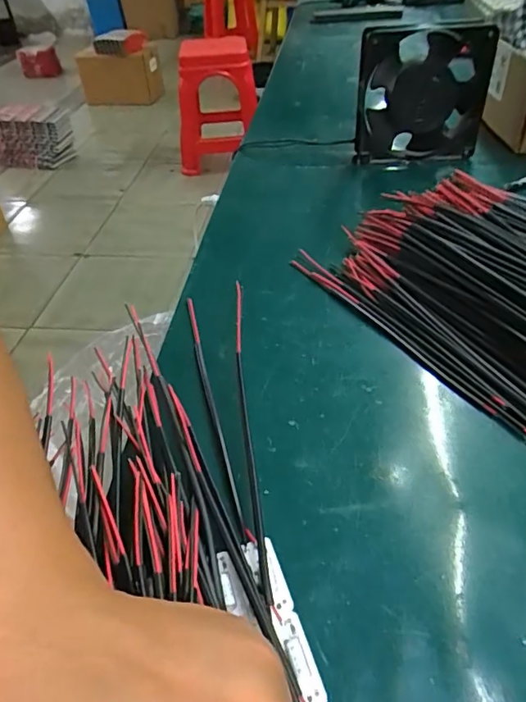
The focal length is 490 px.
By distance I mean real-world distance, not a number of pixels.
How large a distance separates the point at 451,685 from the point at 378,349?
0.611 ft

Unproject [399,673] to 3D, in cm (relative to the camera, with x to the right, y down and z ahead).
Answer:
(5.3, 12.6, 19.3)

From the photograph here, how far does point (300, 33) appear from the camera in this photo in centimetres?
95.8

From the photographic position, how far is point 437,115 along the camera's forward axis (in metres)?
0.486

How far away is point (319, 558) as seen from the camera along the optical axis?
0.744 ft

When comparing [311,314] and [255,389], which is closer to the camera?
[255,389]

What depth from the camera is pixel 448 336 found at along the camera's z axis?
0.316 meters

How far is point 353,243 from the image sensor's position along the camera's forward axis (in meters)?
0.392

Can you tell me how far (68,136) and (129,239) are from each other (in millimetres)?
791

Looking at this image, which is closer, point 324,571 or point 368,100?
point 324,571

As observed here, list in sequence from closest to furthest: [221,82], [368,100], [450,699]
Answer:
1. [450,699]
2. [368,100]
3. [221,82]

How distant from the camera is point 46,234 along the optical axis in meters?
1.848

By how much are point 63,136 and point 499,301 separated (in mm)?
2263

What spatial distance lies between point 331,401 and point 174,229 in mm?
1506

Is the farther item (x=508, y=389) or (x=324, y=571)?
(x=508, y=389)

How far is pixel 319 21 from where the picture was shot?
1.006 m

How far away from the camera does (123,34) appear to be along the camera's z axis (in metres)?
2.399

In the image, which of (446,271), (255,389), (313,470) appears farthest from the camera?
(446,271)

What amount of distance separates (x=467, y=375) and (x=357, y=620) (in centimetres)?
15.6

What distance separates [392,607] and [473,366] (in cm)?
15.1

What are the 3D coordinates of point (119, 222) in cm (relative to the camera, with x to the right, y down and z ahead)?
(-51.3, -45.7, 175.7)

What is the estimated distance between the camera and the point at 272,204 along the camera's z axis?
0.466 metres

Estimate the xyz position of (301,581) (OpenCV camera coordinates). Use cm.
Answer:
(1.7, 10.3, 22.1)
